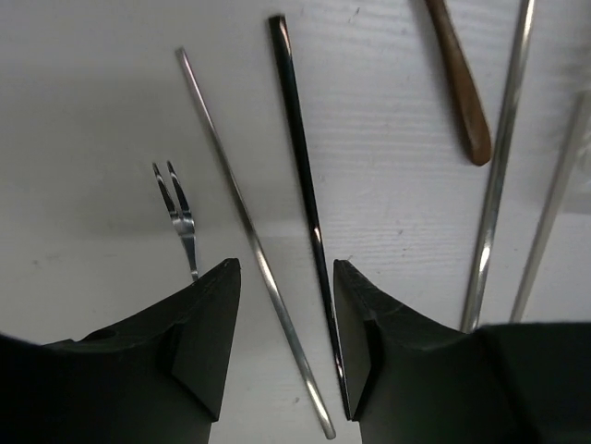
- Note to self: check how much farther the spot at pixel (456, 245) is from the camera than the spot at pixel (478, 61). Round it.
- approximately 4 cm
- Calculate the distance from the spot at pixel (344, 187) to the spot at pixel (456, 245). Round it.
- approximately 7 cm
- What distance separates the spot at pixel (344, 187) from the camera? Round it.
- approximately 17 cm
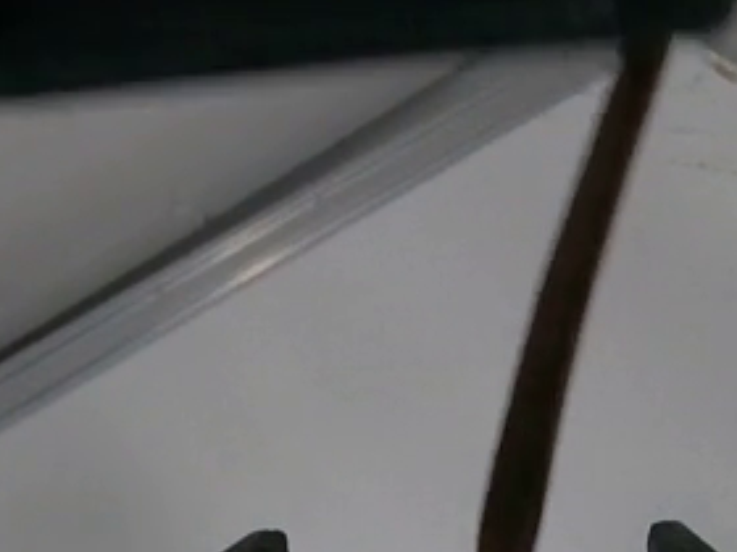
- Note to self: check how much farther the spot at pixel (56, 408) is from the camera than the spot at pixel (201, 74). Round it.
- approximately 53 cm
- Calculate the distance from the spot at pixel (56, 408) to the spot at pixel (201, 74). Round it.
- approximately 57 cm
- What distance separates the spot at pixel (96, 548) from the camera? Round it.
- approximately 55 cm
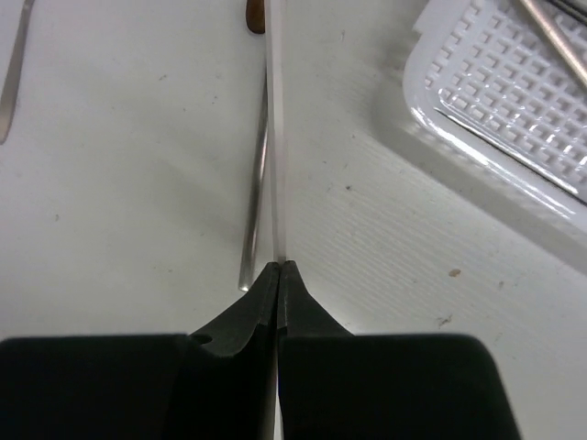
- Calculate the distance from the spot at pixel (374, 128) to the spot at pixel (184, 261). Round it.
- approximately 12 cm
- What distance separates the spot at pixel (374, 128) from the camera? Round it.
- approximately 18 cm
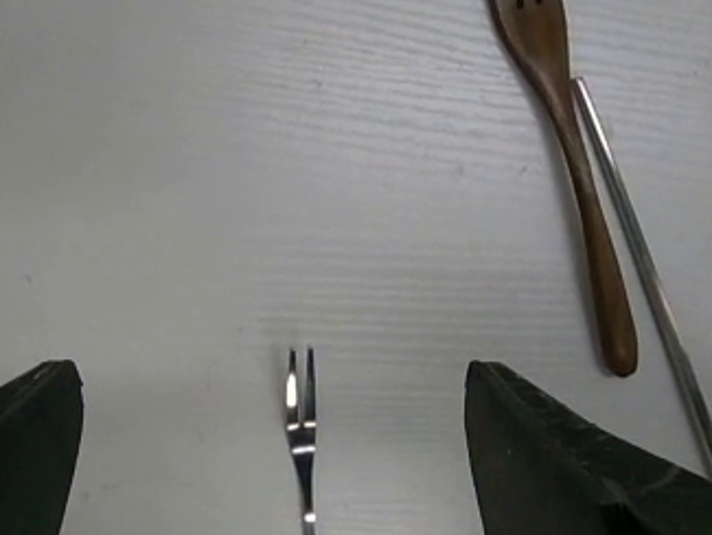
- Calculate the distance from the spot at pixel (7, 244) to the spot at pixel (301, 218). Round it.
- approximately 9 cm
- What distance separates the spot at pixel (301, 218) from the camera? Round it.
- approximately 28 cm
